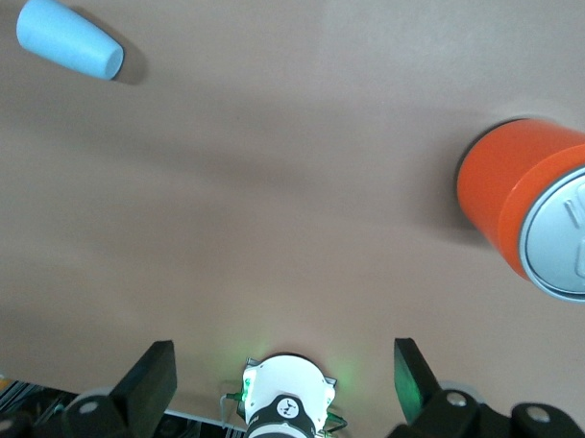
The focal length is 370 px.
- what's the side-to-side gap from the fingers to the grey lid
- 28.1cm right
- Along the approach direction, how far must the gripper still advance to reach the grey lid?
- 21.9cm
